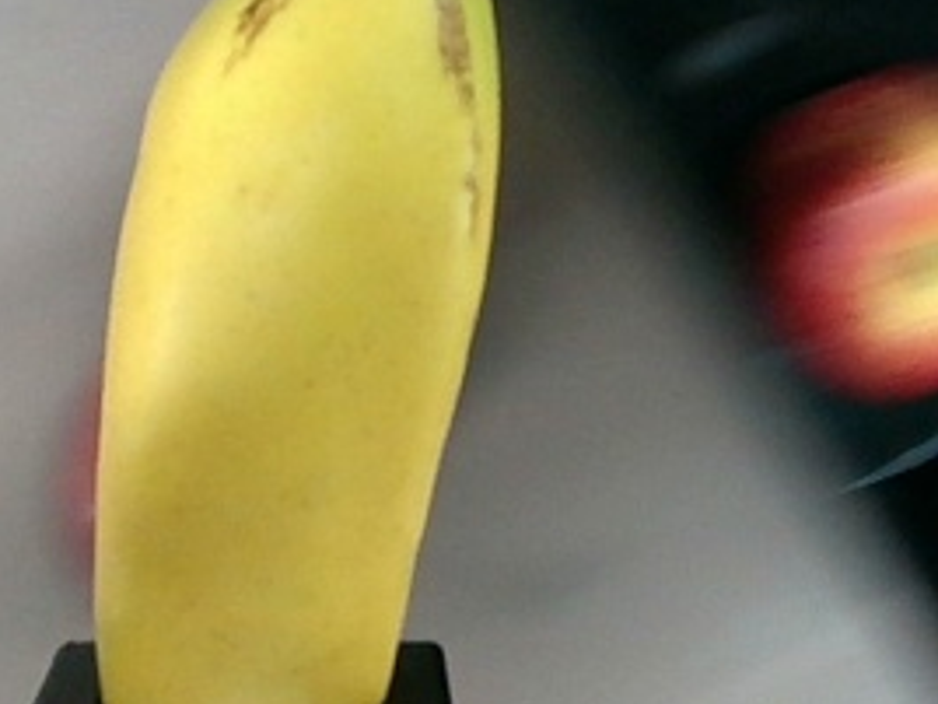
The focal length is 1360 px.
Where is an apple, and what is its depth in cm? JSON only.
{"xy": [929, 236], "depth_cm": 30.5}
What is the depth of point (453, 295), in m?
0.117
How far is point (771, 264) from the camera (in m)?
0.323
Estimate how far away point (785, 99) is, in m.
0.350
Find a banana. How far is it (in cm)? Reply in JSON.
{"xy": [313, 183], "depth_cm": 11.0}
